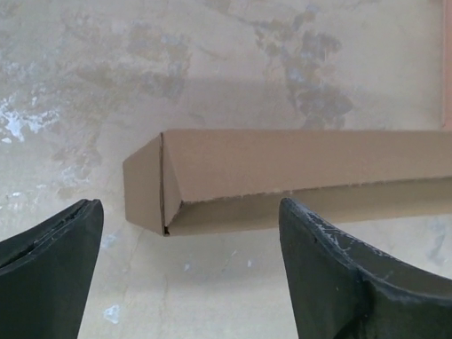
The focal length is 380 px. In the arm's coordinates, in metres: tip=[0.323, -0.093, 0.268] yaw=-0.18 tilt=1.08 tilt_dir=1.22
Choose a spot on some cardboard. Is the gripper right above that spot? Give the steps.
Cardboard: pixel (210, 178)
Where the gripper would land: (154, 214)
Gap right in the picture ≈ 0.023 m
Gap up in the picture ≈ 0.017 m
Picture right, in the arm's axes = (cos(yaw), sin(yaw)) = (cos(-0.18), sin(-0.18)) = (0.984, -0.179)
Picture up, in the arm's axes = (-sin(yaw), cos(yaw)) = (0.179, 0.984)
Move = gap right * picture right + gap up * picture up = 0.023 * (0.984, -0.179) + 0.017 * (0.179, 0.984) = (0.026, 0.013) m
New position = tip + move = (0.323, -0.093) + (0.026, 0.013) = (0.349, -0.080) m
Distance to move = sqrt(0.026^2 + 0.013^2) = 0.029 m
Lined up (within 0.02 m)? 0.029 >= 0.02, so no
